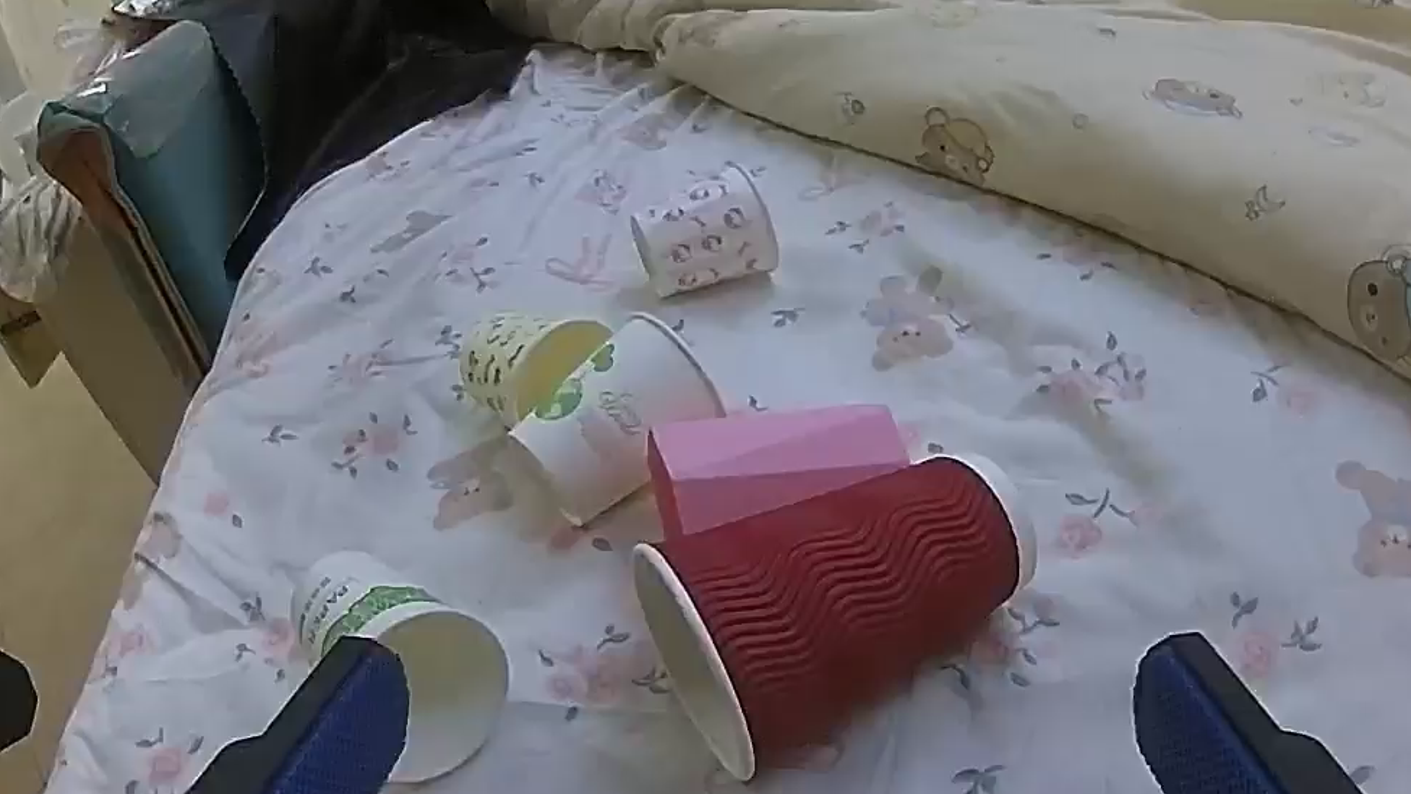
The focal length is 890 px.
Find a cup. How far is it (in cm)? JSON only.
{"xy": [785, 619], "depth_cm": 26.5}
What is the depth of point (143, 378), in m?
0.85
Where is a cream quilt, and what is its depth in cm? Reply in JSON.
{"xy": [1379, 84], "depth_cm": 45.8}
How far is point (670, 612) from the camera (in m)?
0.30
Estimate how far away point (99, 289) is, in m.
0.75
